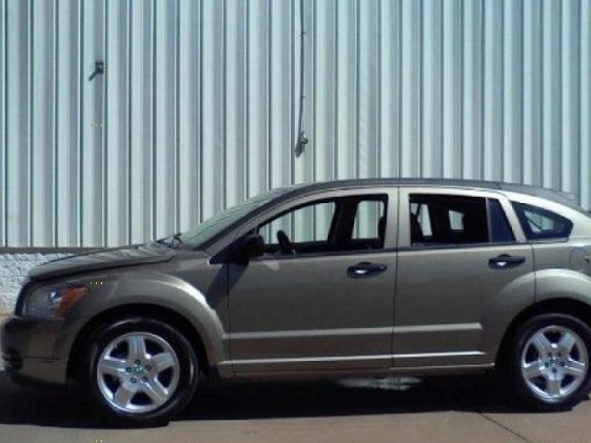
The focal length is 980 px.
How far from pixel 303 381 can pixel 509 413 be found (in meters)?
1.51

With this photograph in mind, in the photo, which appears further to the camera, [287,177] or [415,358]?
[287,177]

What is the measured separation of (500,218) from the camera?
279 inches

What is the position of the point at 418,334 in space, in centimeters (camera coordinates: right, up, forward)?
(86, -79, 682)

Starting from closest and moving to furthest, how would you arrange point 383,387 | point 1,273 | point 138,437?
point 138,437, point 383,387, point 1,273

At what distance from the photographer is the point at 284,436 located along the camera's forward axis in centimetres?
638

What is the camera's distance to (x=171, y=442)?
621 cm

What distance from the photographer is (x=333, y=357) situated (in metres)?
6.73

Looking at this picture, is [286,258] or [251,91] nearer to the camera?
[286,258]

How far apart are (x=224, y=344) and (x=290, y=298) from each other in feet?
1.78

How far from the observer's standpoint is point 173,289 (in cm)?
651

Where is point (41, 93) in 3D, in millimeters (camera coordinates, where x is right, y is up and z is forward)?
(-2985, 1511, 11531)

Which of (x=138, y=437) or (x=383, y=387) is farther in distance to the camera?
(x=383, y=387)

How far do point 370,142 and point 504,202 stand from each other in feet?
15.9

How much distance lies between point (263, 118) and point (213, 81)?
2.44ft

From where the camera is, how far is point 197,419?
6825 mm

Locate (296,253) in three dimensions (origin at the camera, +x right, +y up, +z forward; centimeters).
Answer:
(1, -23, 698)

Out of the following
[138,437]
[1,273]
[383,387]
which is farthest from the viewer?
[1,273]

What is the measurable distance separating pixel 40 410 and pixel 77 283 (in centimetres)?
112

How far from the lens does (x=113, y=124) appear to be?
11577 mm

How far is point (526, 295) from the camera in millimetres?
6881

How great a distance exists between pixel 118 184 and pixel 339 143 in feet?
8.82

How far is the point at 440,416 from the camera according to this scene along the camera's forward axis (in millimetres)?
6897
